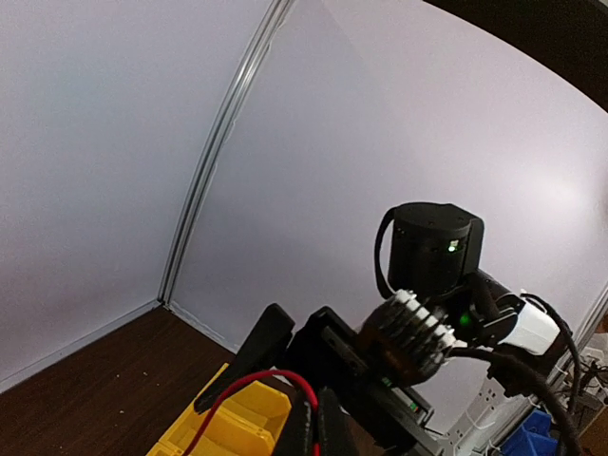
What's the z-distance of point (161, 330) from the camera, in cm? 68.9 centimeters
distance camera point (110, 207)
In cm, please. 50.2 centimeters
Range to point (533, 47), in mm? 1541 millimeters
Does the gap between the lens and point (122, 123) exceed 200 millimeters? yes
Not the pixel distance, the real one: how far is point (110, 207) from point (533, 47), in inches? 97.1 inches
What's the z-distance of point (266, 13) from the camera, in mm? 627 millimeters
